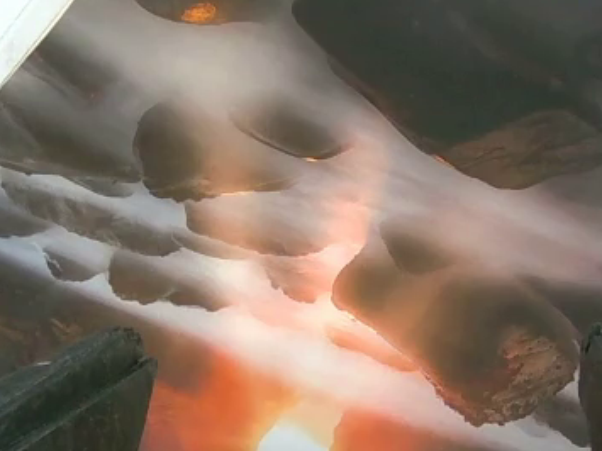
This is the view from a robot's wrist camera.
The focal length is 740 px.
Need to know if the spot at [295, 189] is further from the camera than the spot at [428, 368].
1. No
2. Yes
Answer:
2. Yes
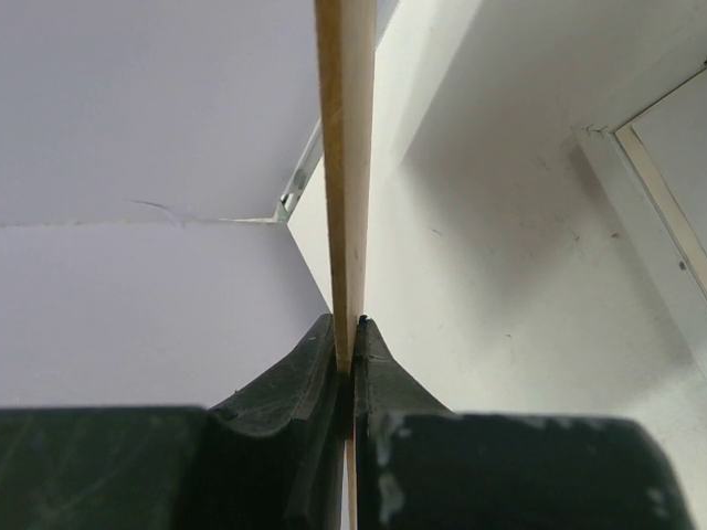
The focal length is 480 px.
Need to know if the spot at [155, 358] is further from the camera than the spot at [292, 287].
1. No
2. Yes
Answer:
1. No
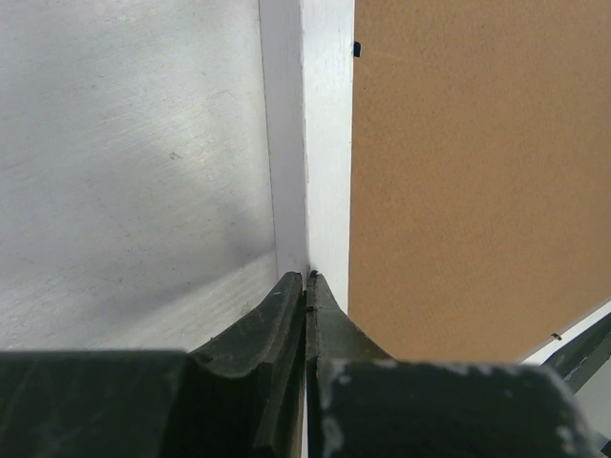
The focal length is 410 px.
Need to know if the spot at [228, 354] is further from the camera than the spot at [604, 49].
1. Yes
2. No
Answer:
2. No
